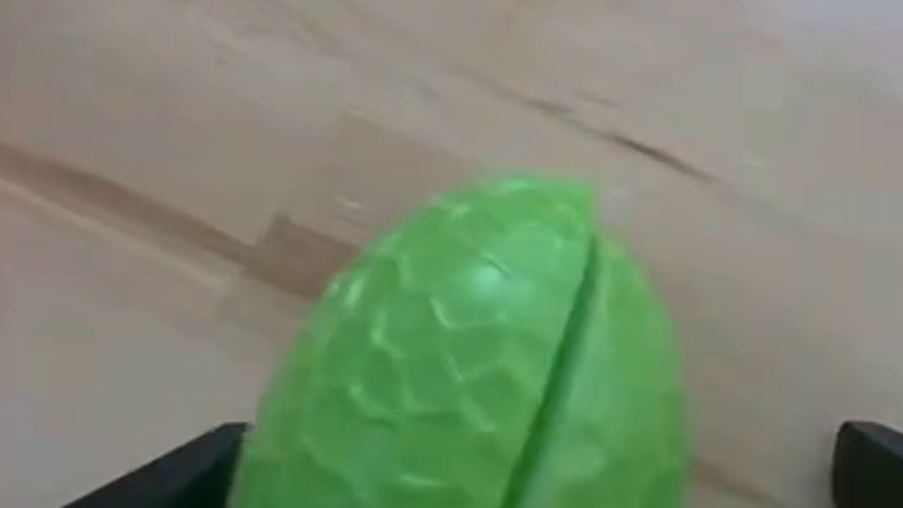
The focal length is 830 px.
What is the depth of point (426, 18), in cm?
14.2
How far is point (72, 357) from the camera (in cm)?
13.4
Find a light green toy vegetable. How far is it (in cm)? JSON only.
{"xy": [461, 473], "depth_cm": 7.5}
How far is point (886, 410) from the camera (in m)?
0.114
